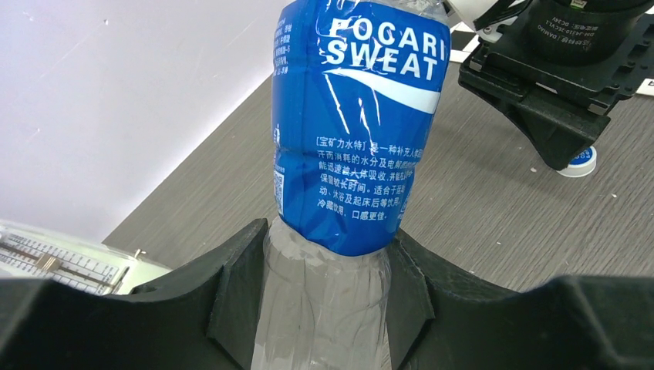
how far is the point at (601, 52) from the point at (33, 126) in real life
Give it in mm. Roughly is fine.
690

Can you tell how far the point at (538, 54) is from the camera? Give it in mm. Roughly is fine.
212

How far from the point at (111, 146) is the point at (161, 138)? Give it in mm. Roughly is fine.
82

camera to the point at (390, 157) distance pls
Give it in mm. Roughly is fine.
95

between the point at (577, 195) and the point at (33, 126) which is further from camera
point at (33, 126)

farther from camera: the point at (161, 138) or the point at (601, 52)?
point at (161, 138)

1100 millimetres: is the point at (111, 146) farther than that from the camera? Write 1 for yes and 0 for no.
0

